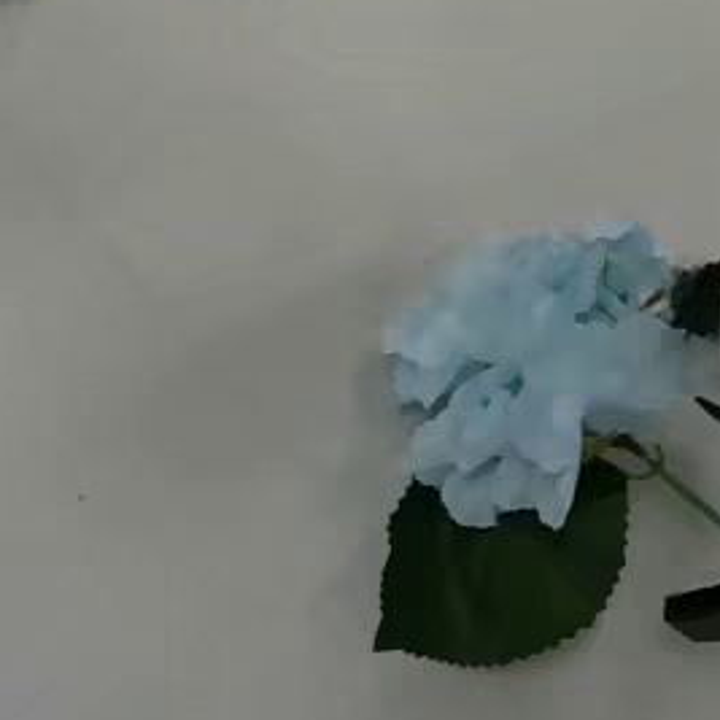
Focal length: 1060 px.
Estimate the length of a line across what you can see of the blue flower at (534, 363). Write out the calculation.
Physical size ≈ 12.8 cm
Edge pixels: (420, 478), (655, 244)
Apparent size = √((655 - 420)² + (478 - 244)²) = 332 px
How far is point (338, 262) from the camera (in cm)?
43.4
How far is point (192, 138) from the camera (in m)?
0.424
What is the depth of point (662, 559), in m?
0.454
